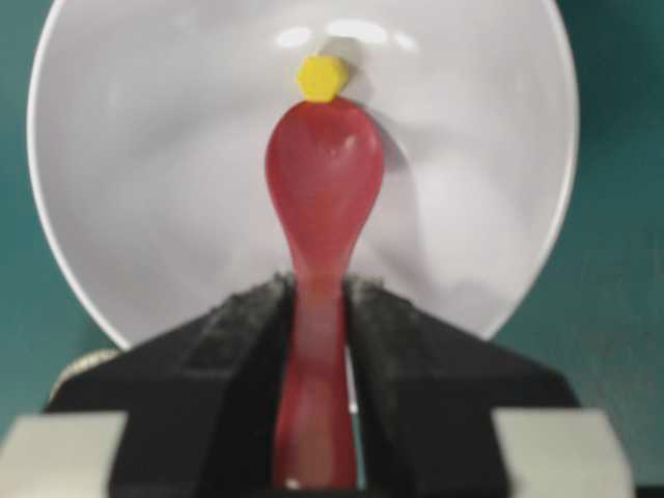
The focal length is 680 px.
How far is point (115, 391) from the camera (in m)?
0.083
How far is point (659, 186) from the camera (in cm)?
21.5
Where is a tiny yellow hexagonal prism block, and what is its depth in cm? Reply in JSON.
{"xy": [323, 79], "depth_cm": 20.0}
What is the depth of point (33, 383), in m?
0.284
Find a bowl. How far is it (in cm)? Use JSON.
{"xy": [156, 238], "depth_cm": 21.4}
